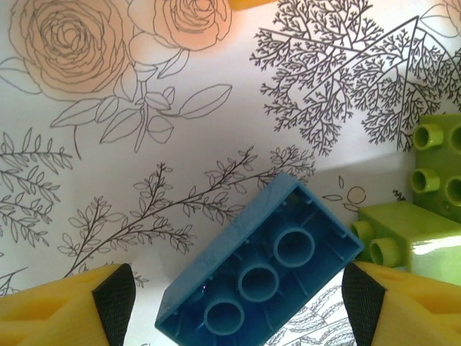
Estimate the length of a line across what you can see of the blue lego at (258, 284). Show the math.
Physical size ≈ 3.7 cm
Opposite edges: (214, 240), (291, 316)
Size in the image = √((291 - 214)² + (316 - 240)²) = 108 px
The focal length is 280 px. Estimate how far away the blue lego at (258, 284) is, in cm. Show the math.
Depth = focal length · physical size / size in the image = 280 · 3.7 / 108 = 9.6 cm
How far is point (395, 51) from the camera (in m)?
0.101
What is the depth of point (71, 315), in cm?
6.1
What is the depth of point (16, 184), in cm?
10.0
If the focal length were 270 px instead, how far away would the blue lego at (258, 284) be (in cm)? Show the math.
Depth = focal length · physical size / size in the image = 270 · 3.7 / 108 = 9.2 cm
